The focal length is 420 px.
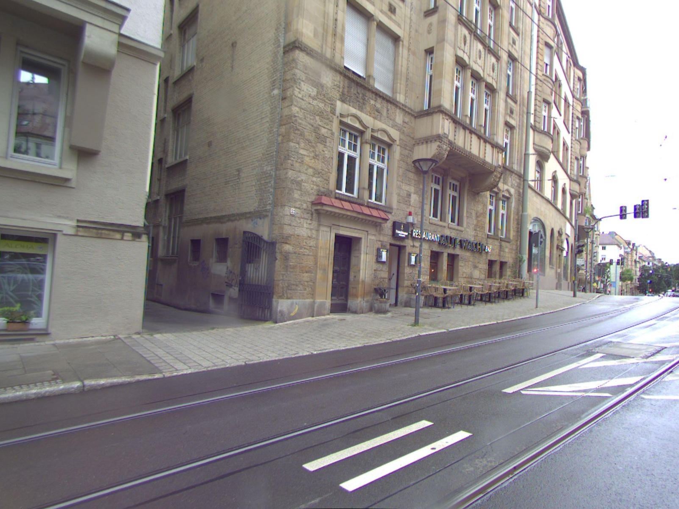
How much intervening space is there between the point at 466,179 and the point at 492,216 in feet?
11.3

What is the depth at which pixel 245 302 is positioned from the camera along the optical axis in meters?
11.6

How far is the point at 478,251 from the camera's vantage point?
62.0 feet

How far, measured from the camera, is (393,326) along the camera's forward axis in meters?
10.1

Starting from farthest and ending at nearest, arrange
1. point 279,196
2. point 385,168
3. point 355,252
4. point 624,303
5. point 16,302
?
point 624,303 → point 385,168 → point 355,252 → point 279,196 → point 16,302

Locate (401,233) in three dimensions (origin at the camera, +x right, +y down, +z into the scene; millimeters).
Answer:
(2144, -694, 14363)

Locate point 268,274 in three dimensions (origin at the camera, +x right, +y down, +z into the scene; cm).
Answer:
(-183, 51, 1089)

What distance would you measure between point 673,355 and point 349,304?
805 centimetres

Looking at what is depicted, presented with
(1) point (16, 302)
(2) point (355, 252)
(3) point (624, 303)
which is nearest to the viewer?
(1) point (16, 302)

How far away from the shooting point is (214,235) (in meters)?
13.5

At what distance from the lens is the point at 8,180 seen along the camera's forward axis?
723cm

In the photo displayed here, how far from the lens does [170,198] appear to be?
56.5 feet

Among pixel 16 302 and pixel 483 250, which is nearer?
pixel 16 302

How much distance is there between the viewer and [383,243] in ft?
45.2

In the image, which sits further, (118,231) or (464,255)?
(464,255)

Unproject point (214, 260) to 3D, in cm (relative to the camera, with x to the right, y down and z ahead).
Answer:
(-395, 18, 1328)

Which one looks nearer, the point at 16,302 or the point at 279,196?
the point at 16,302

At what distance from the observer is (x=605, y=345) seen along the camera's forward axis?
7.78 metres

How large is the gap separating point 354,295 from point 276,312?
3067mm

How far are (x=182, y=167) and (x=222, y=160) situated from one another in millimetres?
3412

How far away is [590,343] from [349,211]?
6.84 m

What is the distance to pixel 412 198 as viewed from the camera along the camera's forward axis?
49.1 ft

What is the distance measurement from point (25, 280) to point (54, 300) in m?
0.74
